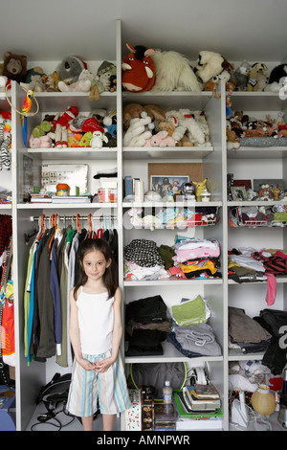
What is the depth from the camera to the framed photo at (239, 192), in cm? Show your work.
Edge pixels: (231, 193), (246, 193)
Real size parallel to the image plane: about 11.9 cm
Size in pixels = 246 - 231 = 15 px
Focal length: about 320 px
Depth = focal length * real size / size in pixels = 320 * 11.9 / 15 = 253.9 cm
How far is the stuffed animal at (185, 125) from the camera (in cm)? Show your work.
Edge pixels: (165, 118), (206, 118)
Real size parallel to the image plane: about 29.3 cm
Size in pixels = 206 - 165 = 41 px
Depth = focal length * real size / size in pixels = 320 * 29.3 / 41 = 228.7 cm
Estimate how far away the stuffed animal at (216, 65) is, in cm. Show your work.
Edge pixels: (194, 67), (233, 67)
Real size parallel to the image plane: about 28.4 cm
Size in pixels = 233 - 194 = 39 px
Depth = focal length * real size / size in pixels = 320 * 28.4 / 39 = 233.0 cm
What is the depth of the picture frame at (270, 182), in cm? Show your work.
Edge pixels: (252, 185), (286, 185)
Real size parallel to the image plane: about 27.1 cm
Size in pixels = 286 - 252 = 34 px
Depth = focal length * real size / size in pixels = 320 * 27.1 / 34 = 255.1 cm
